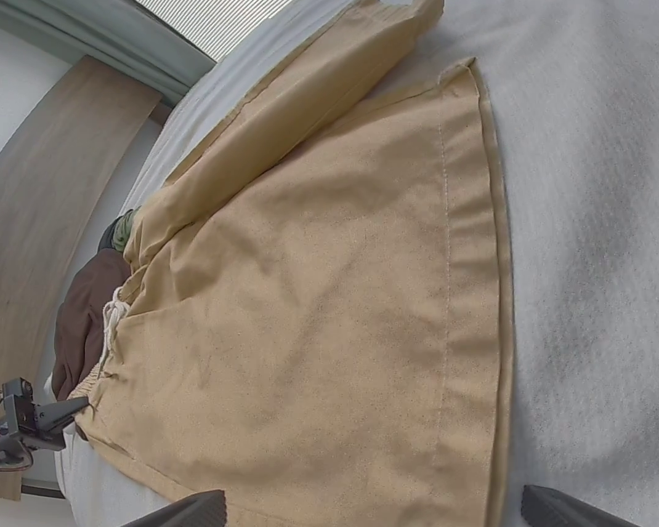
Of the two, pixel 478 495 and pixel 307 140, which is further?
pixel 307 140

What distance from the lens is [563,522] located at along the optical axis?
0.046 metres

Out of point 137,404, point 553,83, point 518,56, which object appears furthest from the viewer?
point 137,404

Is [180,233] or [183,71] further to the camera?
[183,71]

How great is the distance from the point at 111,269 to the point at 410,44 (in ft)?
1.832

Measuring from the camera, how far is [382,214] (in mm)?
154

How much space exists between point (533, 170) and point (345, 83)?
136 millimetres

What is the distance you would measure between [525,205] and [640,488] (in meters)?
0.098

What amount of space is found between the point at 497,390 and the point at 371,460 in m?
0.053

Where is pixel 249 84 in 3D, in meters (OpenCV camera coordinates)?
(-0.130, -0.287, 0.492)

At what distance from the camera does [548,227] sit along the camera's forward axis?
9.5cm

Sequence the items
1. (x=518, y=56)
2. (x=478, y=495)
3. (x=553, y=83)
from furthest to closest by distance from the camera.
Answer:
(x=518, y=56) > (x=553, y=83) > (x=478, y=495)

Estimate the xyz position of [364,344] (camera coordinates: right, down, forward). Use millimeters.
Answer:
(14, 33, 127)

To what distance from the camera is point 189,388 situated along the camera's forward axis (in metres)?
0.217

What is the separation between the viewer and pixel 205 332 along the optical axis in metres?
0.234

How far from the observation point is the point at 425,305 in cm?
11.6

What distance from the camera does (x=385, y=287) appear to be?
5.24 inches

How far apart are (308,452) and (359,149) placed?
155mm

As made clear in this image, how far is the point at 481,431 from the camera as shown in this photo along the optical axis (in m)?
0.080

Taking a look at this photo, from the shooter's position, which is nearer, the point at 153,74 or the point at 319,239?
the point at 319,239

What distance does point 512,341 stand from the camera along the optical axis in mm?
87

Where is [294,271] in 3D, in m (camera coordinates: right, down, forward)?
(-0.020, 0.004, 0.185)

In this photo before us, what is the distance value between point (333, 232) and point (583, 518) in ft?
0.522
